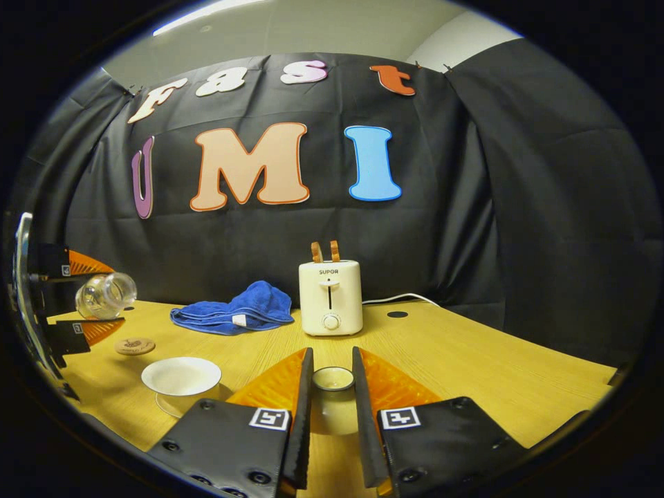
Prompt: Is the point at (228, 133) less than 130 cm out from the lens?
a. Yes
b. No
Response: a.

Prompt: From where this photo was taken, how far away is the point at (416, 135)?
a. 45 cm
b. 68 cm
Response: b.

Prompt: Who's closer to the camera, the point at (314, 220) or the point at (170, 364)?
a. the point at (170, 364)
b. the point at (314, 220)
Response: a.

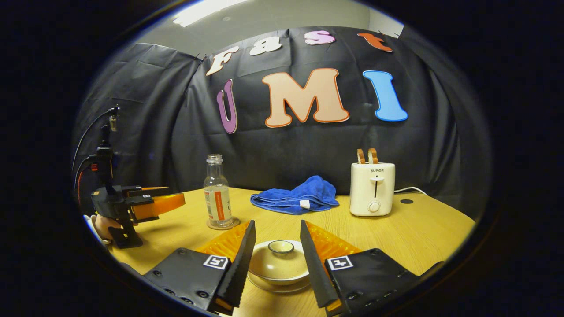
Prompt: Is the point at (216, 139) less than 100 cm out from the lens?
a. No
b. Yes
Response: b.

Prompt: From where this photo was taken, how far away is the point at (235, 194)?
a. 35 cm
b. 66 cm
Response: b.

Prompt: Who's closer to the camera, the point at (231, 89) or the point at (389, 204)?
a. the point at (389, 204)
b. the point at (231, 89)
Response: a.

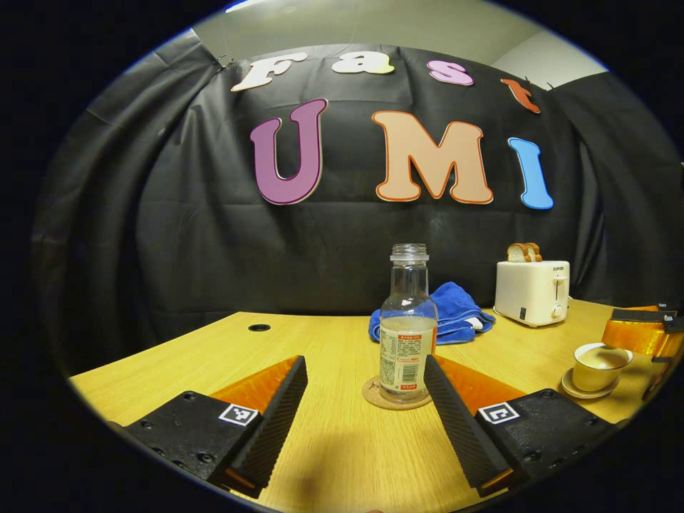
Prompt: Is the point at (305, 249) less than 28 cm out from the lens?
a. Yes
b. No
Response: b.

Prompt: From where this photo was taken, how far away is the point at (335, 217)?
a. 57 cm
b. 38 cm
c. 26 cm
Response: a.

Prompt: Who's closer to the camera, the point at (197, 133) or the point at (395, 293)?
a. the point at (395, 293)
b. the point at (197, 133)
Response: a.

